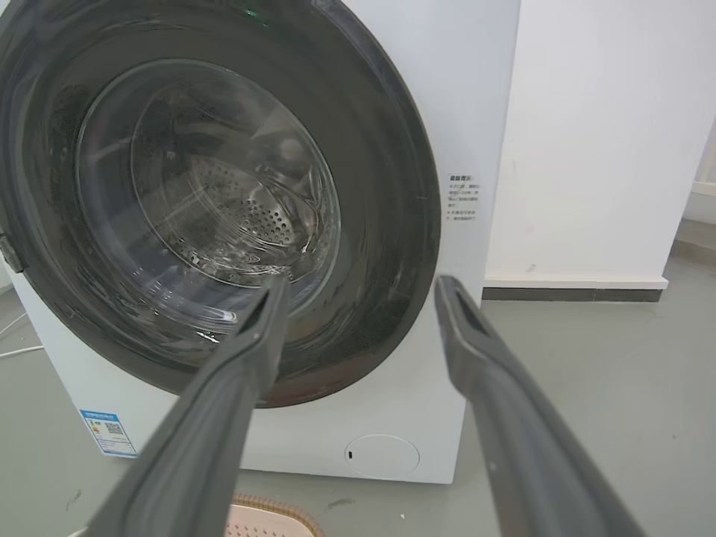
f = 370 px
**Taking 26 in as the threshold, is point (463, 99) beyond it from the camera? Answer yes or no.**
No.

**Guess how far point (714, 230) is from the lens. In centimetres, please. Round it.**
125 cm.

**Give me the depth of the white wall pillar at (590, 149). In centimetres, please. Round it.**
86 cm.

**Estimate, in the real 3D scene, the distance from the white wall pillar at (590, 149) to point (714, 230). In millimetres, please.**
815 mm.

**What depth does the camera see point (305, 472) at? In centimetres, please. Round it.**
62 cm.

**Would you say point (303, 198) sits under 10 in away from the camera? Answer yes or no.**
No.

